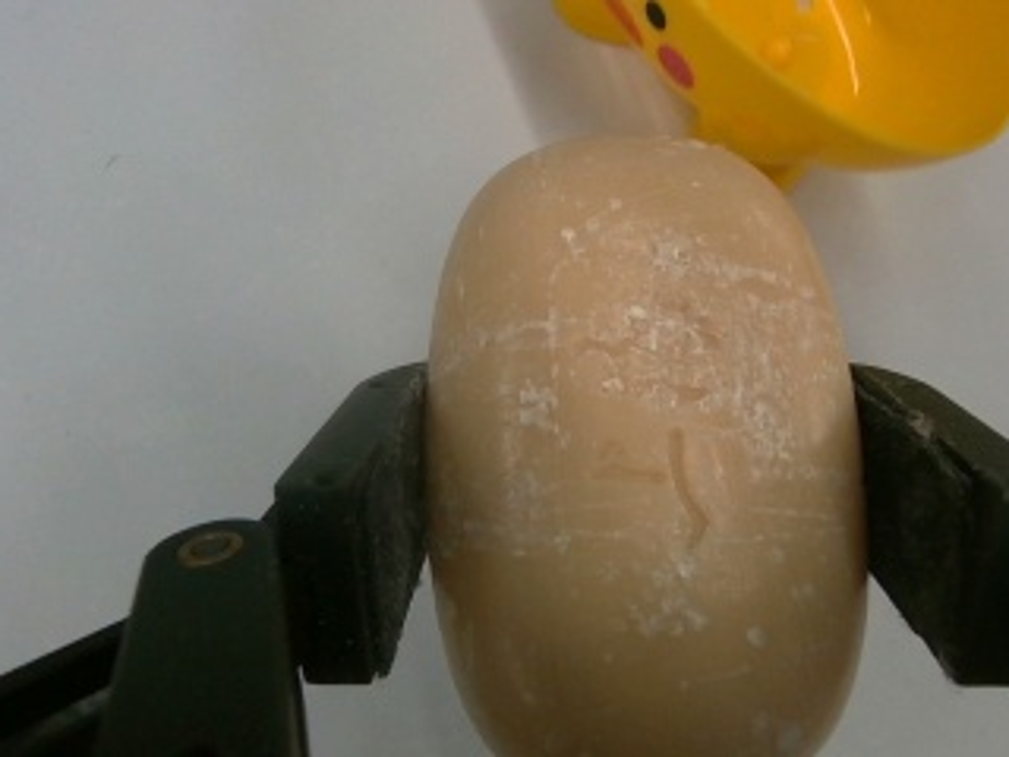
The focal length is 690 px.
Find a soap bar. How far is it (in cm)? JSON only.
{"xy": [644, 465], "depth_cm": 7.0}
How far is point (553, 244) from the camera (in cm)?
7.8
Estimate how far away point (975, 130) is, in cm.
13.8
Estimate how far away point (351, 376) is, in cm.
15.5
